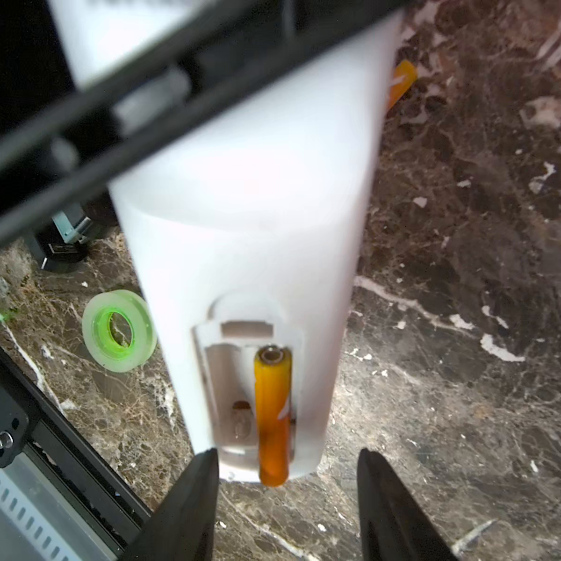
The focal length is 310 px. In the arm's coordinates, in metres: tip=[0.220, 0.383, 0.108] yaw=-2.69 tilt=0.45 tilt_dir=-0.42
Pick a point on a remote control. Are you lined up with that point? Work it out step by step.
Remote control: at (252, 244)
Going straight down, the gripper lands at: (284, 465)
Offset right in the picture: about 0.003 m
Offset up in the picture: about 0.062 m
Picture right, in the arm's axes = (cos(yaw), sin(yaw)) = (cos(-2.69), sin(-2.69)) = (-0.900, -0.436)
Picture up, in the arm's axes = (-sin(yaw), cos(yaw)) = (0.436, -0.900)
Move = offset right * picture right + offset up * picture up = 0.003 * (-0.900, -0.436) + 0.062 * (0.436, -0.900) = (0.024, -0.057) m
Target = tip + move = (0.220, 0.383) + (0.024, -0.057) = (0.244, 0.326) m
Length of the move = sqrt(0.024^2 + (-0.057)^2) = 0.062 m
Lined up (within 0.02 m)? 0.062 >= 0.02, so no
